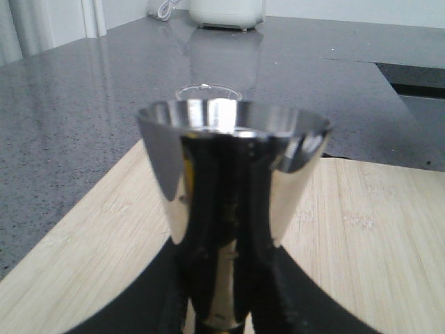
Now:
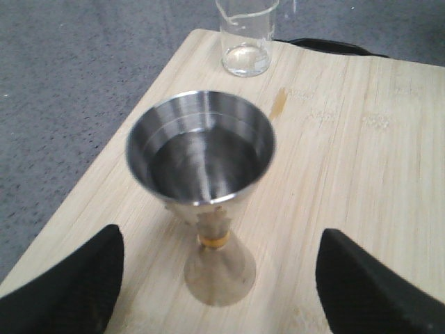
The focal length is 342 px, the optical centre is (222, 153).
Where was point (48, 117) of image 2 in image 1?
out of view
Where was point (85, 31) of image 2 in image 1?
[20, 136]
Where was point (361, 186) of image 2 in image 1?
[366, 299]
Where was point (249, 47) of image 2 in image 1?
hidden
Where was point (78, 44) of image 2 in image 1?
[8, 149]
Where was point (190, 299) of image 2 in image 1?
out of view
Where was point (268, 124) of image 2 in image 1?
moved
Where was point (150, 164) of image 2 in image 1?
moved
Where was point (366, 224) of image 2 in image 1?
out of view
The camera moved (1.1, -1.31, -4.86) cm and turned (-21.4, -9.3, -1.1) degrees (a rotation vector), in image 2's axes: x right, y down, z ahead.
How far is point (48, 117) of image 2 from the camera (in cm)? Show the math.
Match in image 1: out of view, so can't triangulate
Depth ≈ 31.4 cm
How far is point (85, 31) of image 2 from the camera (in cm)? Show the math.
Match in image 1: (20, 136)
Lens distortion: small
Corrected for the turn = (20, 136) rotated by (21.4, 9.3, 1.1) degrees = (76, 2)
Parallax in y = 2 - 31 = -29 px
Pixels from centre = 2 - 153 = -151 px
Depth = (focal length * move down - pixels from centre * move ahead) / parallax = (342 * (-1.31) - (-151) * (-4.86)) / (-29) = (-448.02 - 733.86) / (-29) = -1181.88 / (-29) = 40.8 cm
